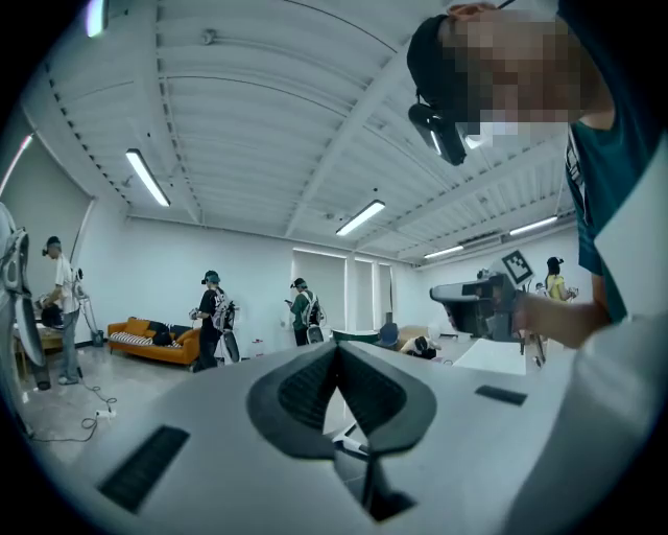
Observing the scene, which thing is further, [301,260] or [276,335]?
[301,260]

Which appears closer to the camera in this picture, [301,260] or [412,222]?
[412,222]

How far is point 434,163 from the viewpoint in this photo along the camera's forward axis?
1528 millimetres

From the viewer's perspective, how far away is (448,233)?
11.000ft

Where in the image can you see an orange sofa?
(147,338)

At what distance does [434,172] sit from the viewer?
166.4 centimetres

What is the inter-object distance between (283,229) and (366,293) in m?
2.770

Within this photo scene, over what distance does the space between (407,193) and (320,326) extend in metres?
2.594

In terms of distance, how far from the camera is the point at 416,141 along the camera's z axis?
128.3 cm

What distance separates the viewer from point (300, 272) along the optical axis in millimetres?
3552

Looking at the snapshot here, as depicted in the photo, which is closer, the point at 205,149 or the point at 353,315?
the point at 205,149

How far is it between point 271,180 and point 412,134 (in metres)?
1.767

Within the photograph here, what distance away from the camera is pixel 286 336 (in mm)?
2600

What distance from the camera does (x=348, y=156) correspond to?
5.127 feet

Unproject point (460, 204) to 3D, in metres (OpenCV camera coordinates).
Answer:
(2.217, -1.074, 2.210)

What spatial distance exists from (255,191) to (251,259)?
1.443 metres

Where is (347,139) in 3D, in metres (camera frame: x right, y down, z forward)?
(0.121, -1.138, 1.195)

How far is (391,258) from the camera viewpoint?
4621mm
